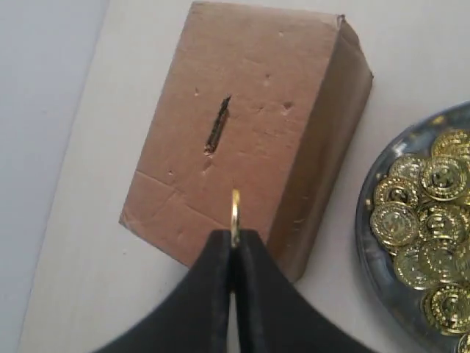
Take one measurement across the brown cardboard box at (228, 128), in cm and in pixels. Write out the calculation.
Real span ≈ 16.4 cm
Opposite edges: (158, 104), (339, 166)
Apparent span = √((339 − 158)² + (166 − 104)²) = 191 px
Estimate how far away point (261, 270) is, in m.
0.09
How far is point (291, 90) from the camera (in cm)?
24.4
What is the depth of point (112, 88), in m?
0.51
